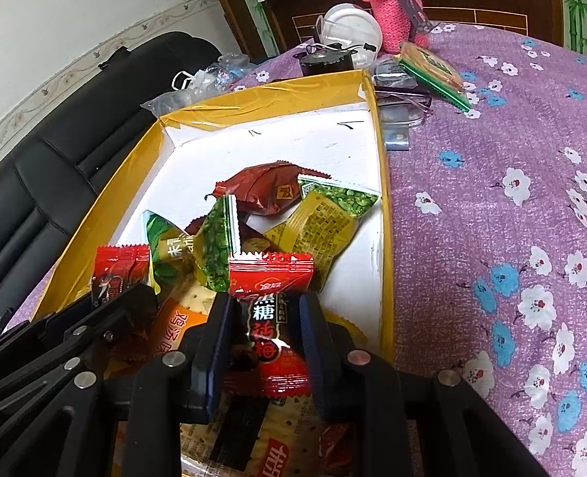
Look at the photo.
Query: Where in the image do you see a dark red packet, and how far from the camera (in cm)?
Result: (264, 187), 17.7 centimeters
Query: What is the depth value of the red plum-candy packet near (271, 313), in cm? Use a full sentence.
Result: The red plum-candy packet near (271, 313) sits 11.5 centimeters from the camera.
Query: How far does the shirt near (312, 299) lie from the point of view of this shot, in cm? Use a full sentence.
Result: I can't see the shirt here.
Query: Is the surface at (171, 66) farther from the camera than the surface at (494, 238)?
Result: yes
